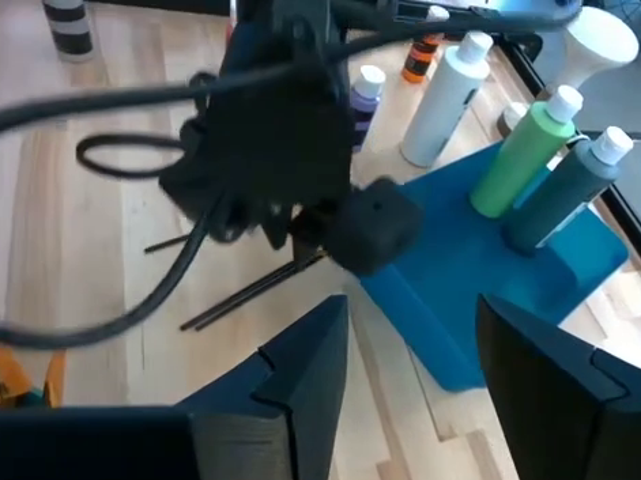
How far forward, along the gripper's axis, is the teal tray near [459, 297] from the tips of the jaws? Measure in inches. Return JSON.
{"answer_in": 11.9}

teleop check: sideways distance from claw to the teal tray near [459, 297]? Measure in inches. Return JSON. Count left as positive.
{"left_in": -2.7}

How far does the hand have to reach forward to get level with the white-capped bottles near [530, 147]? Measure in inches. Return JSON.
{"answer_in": 13.5}

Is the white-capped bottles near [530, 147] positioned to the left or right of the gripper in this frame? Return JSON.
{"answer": "right"}

